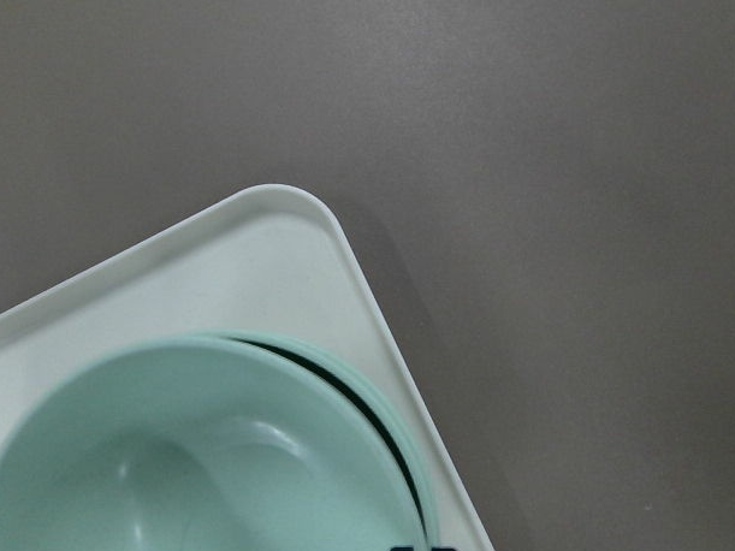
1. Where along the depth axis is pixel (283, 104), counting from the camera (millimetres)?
The depth is 263 millimetres.
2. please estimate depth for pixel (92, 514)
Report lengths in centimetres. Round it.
It's about 21 centimetres away.
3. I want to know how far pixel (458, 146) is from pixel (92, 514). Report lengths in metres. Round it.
Just about 0.21 metres.
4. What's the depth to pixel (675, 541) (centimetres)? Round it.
22 centimetres, roughly.
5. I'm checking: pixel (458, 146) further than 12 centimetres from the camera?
Yes
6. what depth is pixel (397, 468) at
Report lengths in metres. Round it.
Looks like 0.20 metres.
